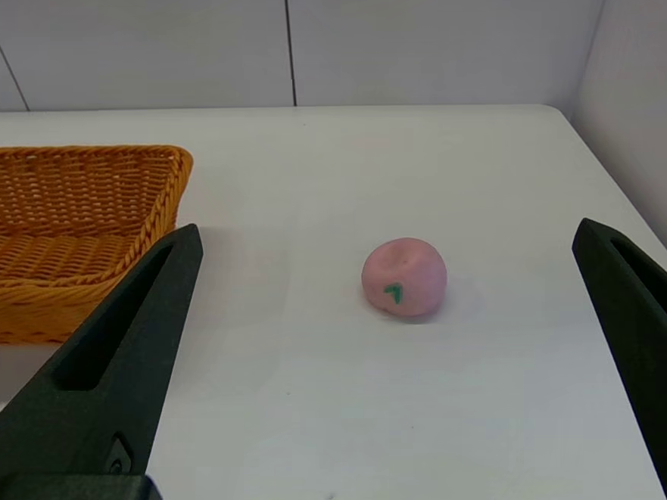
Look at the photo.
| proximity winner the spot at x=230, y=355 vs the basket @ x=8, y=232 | The spot at x=230, y=355 |
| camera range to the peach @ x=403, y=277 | 13.9 in |
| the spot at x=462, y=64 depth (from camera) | 24.7 in |
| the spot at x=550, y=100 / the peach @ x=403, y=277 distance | 17.7 in |
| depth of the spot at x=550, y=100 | 26.2 in |
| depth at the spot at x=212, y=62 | 23.9 in |
